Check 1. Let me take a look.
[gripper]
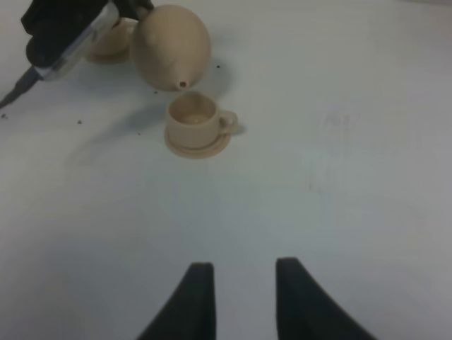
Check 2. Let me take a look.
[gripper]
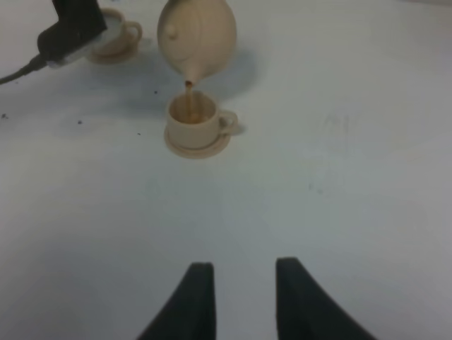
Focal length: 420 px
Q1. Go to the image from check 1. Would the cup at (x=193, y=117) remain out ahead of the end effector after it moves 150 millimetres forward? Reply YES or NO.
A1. YES.

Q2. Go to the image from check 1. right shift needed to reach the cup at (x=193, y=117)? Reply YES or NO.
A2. NO.

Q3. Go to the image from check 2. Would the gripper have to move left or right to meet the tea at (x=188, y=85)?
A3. left

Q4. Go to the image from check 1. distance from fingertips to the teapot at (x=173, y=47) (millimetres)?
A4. 327

